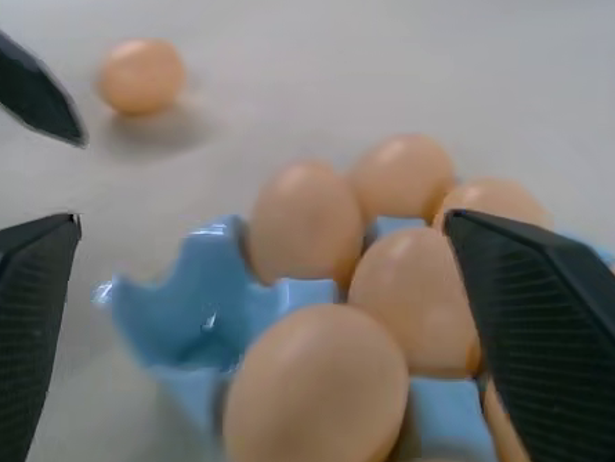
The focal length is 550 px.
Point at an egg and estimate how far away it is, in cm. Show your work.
Position in the image: (318, 404)
Endpoints: (246, 353), (386, 456)
Apparent size = √((386 - 246)² + (456 - 353)²) = 174 px
Real size ≈ 4.2 cm
Depth = focal length · real size / apparent size = 550 · 4.2 / 174 = 13.3 cm
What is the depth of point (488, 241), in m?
0.089
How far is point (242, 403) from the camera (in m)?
0.137
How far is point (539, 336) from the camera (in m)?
0.074
